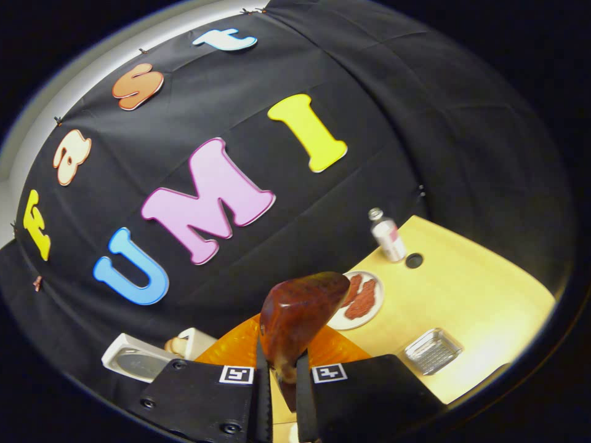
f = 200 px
The camera sees the glossy brown wooden spoon at (294,316) at a depth of 6.6 centimetres.
Subtracting the depth of the spot at (214,205) from that of the spot at (356,243) gives 18.5 centimetres.
Checking the spot at (235,339) against the spot at (376,191), the one with less depth is the spot at (235,339).
Looking through the camera, the spot at (331,256) is about 72.7 centimetres away.
